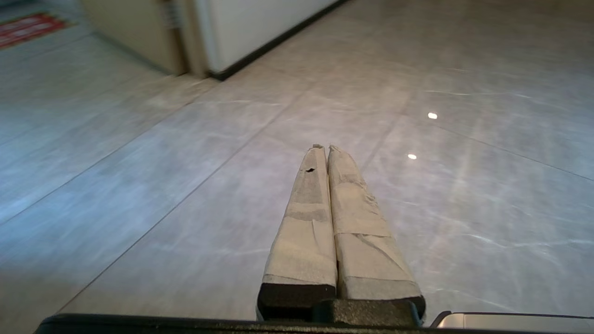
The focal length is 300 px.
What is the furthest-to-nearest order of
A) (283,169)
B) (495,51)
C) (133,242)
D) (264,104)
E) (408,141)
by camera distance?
1. (495,51)
2. (264,104)
3. (408,141)
4. (283,169)
5. (133,242)

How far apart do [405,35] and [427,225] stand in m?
1.335

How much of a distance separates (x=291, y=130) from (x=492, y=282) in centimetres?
79.1

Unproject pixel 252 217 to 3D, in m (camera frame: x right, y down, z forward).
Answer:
(-0.133, 0.136, 0.888)

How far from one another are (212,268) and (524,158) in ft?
3.691

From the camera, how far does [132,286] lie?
29.33 inches

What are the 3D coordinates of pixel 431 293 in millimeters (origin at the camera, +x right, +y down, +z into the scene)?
(333, 302, 743)

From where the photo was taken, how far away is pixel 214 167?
1027mm

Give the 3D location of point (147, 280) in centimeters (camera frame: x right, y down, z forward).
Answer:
(-37.8, 27.6, 75.6)

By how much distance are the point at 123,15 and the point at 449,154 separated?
155.3 centimetres

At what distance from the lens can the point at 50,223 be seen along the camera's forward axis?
0.868 metres

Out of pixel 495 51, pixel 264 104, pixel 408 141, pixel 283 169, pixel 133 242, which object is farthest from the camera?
pixel 495 51

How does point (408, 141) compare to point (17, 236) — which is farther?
point (408, 141)

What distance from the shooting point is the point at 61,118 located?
120.3 cm

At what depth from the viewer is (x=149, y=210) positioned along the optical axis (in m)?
0.902

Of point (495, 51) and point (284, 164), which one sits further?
point (495, 51)

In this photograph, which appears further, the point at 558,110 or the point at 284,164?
the point at 558,110

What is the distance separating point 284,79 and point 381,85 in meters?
0.454

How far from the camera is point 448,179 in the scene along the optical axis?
1004mm

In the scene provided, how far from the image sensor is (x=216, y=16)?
4.024ft

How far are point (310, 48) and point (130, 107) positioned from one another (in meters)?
0.959

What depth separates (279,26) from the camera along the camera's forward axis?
1.610 meters

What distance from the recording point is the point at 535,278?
2.540ft
